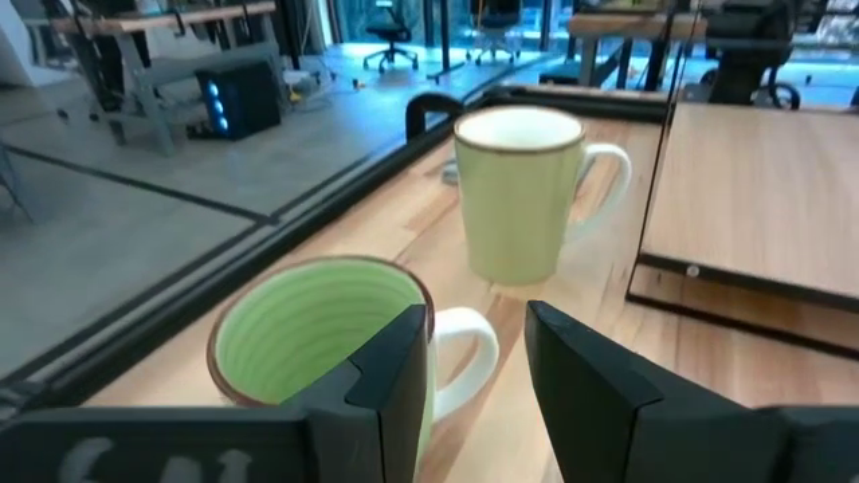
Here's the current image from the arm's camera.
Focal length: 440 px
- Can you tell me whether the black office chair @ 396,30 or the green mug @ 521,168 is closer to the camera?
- the green mug
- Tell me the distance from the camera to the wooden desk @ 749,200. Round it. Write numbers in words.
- thirty-six centimetres
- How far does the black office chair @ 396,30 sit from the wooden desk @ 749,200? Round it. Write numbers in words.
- five hundred twenty-seven centimetres
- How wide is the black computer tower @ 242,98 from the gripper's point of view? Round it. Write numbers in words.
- fifty-four centimetres
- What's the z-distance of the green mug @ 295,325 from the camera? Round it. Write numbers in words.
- twenty-one centimetres
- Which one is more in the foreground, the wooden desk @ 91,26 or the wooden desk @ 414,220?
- the wooden desk @ 414,220
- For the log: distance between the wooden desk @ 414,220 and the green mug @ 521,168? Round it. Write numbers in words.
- eighteen centimetres
